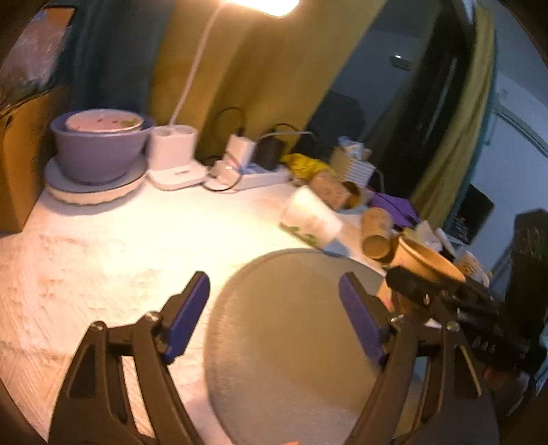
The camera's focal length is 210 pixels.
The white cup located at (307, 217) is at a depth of 11.5 in.
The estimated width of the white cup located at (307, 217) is 3.2 in.
